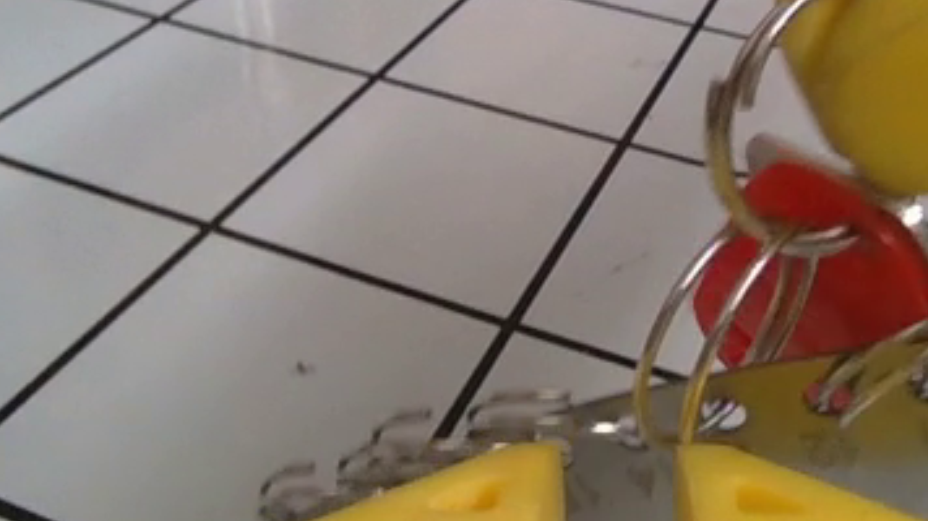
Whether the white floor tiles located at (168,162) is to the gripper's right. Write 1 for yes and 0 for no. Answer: 0
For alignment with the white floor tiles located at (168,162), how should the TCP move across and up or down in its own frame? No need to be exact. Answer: 6 inches to the left, then 4 inches down
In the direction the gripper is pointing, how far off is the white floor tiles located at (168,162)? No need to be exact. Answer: 9 inches
